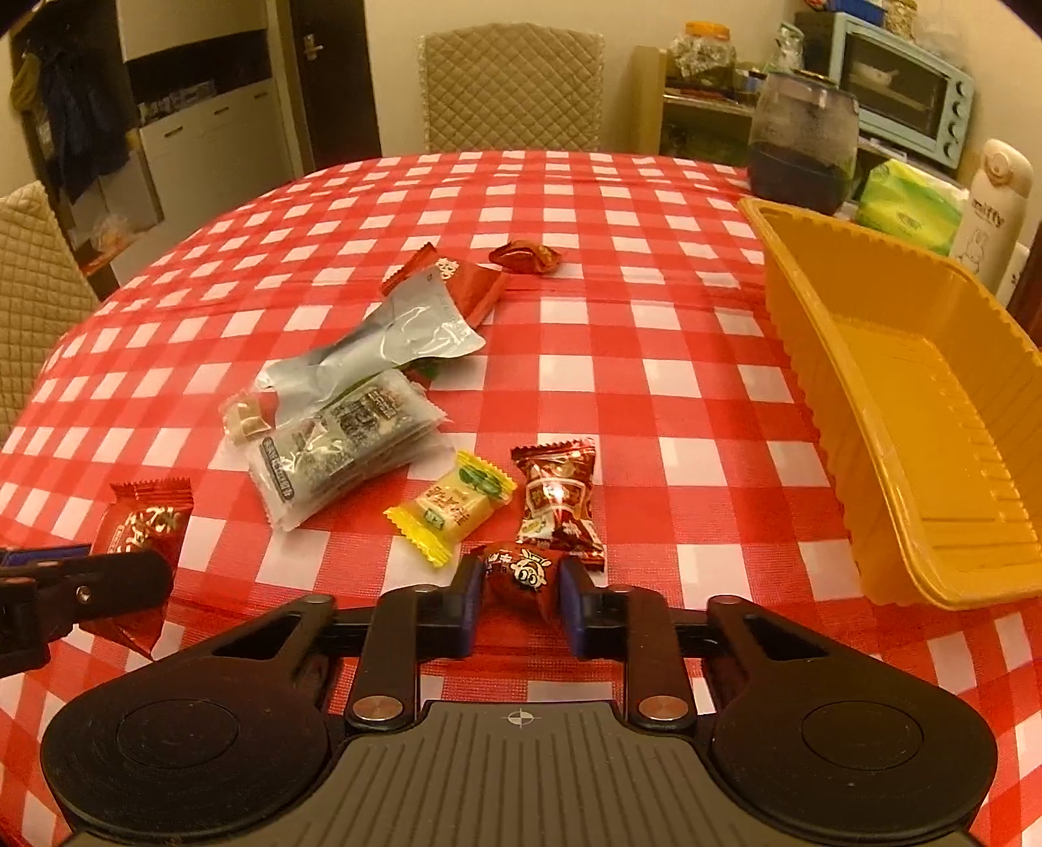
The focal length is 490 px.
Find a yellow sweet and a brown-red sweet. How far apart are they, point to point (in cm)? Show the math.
Yellow sweet: at (456, 505), depth: about 18.0 cm
Brown-red sweet: at (561, 499), depth: about 17.6 cm
Difference in the image plane: about 3.8 cm
Depth difference = 18.0 - 17.6 = 0.4 cm
Distance = sqrt(difference in the image plane^2 + depth difference^2) = sqrt(3.8^2 + 0.4^2) = 3.8 cm
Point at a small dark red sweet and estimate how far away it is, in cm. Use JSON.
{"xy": [521, 577], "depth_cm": 14.0}
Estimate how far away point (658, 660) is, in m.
0.068
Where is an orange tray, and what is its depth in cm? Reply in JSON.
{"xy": [815, 313], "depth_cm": 17.2}
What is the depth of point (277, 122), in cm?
221.4
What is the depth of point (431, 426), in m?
0.205
